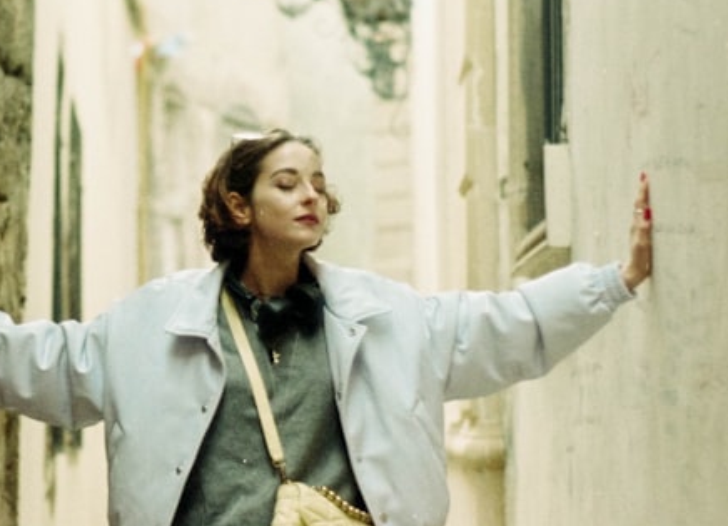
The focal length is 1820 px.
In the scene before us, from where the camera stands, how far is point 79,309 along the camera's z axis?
9.33 metres

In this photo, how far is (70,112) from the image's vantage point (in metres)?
8.78

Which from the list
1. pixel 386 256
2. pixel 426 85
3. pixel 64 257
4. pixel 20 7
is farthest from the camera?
pixel 386 256

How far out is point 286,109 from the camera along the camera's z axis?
79.3ft

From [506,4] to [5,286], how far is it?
2275mm

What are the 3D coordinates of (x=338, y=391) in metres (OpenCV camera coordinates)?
(-0.05, 0.23, 3.26)

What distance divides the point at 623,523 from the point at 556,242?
1.16 m

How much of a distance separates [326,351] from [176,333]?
276 mm

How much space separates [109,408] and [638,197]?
3.90 ft

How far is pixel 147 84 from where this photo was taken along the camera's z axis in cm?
1739

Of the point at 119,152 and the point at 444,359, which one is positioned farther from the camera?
the point at 119,152

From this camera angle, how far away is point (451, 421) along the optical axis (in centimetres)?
949

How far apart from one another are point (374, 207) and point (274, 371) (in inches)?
772

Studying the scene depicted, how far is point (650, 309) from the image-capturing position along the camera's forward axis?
3.88 meters

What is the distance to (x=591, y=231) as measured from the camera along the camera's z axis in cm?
489

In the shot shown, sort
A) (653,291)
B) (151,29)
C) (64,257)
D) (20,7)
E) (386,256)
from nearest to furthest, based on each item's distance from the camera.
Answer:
(653,291), (20,7), (64,257), (151,29), (386,256)

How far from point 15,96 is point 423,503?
300 cm

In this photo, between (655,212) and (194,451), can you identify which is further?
(655,212)

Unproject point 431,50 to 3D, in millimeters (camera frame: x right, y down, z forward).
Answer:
(442, -1398, 12100)

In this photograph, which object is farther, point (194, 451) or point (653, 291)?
point (653, 291)

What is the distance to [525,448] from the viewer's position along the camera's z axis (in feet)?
21.0

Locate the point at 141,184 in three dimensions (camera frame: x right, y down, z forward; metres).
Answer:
(-2.04, -0.72, 16.59)

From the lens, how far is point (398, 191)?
22612 mm
